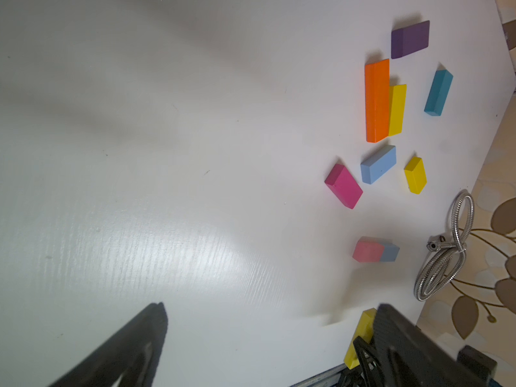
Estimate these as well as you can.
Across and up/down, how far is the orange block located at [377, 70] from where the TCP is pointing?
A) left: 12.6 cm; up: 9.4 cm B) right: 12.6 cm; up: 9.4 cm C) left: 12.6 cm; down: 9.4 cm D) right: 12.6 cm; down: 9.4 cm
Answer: B
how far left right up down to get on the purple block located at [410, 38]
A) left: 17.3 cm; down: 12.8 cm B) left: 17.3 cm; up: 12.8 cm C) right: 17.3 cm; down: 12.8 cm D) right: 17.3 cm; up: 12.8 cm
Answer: D
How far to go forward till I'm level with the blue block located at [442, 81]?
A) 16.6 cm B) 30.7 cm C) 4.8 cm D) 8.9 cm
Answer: B
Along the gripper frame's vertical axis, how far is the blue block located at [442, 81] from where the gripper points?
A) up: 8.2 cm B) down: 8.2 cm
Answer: A
